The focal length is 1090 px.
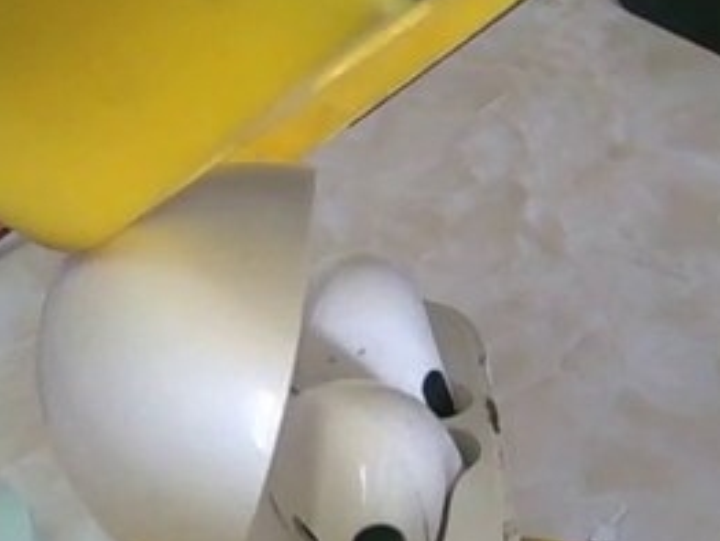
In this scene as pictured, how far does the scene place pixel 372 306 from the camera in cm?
9.1

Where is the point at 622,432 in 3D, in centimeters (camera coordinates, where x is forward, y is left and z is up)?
(32.9, -7.9, -4.9)

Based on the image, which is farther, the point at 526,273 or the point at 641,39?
the point at 641,39

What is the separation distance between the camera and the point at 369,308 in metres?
0.09

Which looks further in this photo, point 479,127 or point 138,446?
point 479,127

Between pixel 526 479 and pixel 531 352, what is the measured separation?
0.175 ft

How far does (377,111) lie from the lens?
1.612 ft

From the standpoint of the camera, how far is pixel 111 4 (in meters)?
0.06

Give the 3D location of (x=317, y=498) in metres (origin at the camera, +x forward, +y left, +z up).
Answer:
(0.075, 0.003, -0.016)

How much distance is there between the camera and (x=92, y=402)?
0.07 meters

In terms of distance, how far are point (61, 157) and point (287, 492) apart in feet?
0.09

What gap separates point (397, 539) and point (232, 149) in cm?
2.9

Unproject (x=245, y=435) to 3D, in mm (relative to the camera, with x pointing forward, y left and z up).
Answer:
(68, 7, -10)

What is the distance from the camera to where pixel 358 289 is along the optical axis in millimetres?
93

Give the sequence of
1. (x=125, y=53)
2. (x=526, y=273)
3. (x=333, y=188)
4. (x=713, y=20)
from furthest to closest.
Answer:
(x=713, y=20), (x=333, y=188), (x=526, y=273), (x=125, y=53)

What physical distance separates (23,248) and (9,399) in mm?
88

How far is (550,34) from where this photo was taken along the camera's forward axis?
0.53 meters

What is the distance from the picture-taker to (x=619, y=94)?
48.2 cm

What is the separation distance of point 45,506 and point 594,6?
372mm

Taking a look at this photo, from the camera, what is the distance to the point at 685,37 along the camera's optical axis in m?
0.51

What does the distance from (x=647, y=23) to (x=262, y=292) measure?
500 mm

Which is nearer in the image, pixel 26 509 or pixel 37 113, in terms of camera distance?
pixel 37 113

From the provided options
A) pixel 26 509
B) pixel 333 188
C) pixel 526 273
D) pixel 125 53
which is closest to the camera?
pixel 125 53
